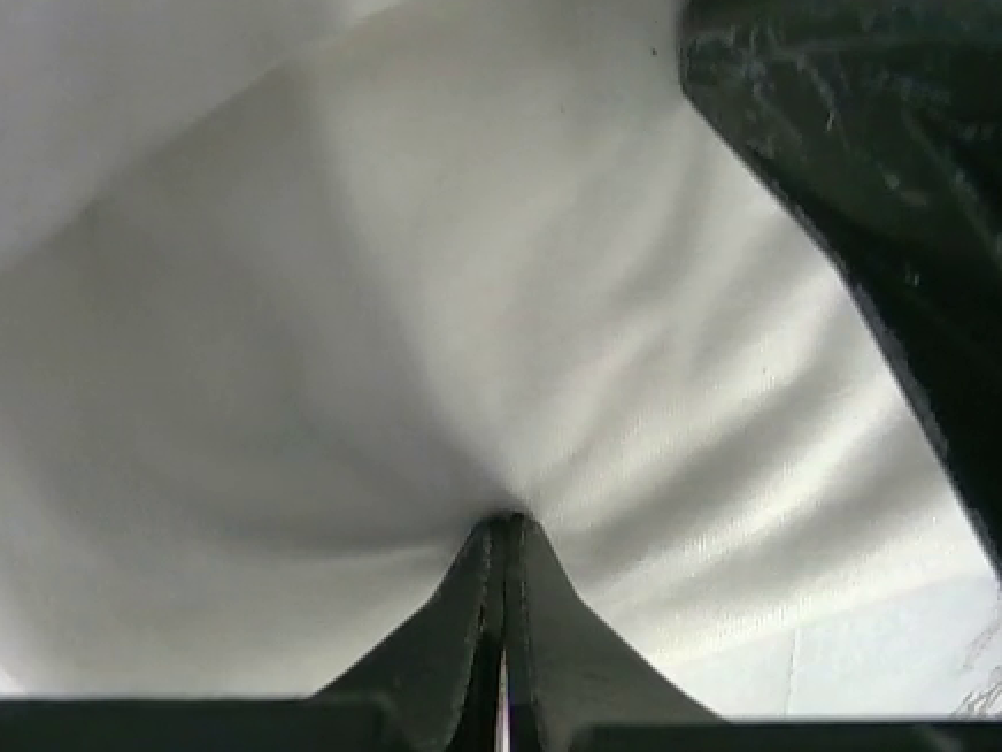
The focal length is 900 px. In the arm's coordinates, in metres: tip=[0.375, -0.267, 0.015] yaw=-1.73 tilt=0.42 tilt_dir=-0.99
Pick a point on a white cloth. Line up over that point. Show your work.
White cloth: at (458, 265)
Where the gripper would land: (504, 541)
Gap right in the image ≈ -0.006 m
Gap up in the image ≈ 0.053 m
Image right, in the arm's axes = (cos(yaw), sin(yaw)) = (cos(-1.73), sin(-1.73)) = (-0.159, -0.987)
Image up, in the arm's axes = (-sin(yaw), cos(yaw)) = (0.987, -0.159)
Move = gap right × image right + gap up × image up = -0.006 × (-0.159, -0.987) + 0.053 × (0.987, -0.159) = (0.053, -0.003) m
Goal = tip + move = (0.375, -0.267) + (0.053, -0.003) = (0.428, -0.270) m
Distance to move = √(0.053² + (-0.003)²) = 0.053 m
Lined up before moving (within 0.02 m)? 0.053 ≥ 0.02, so no
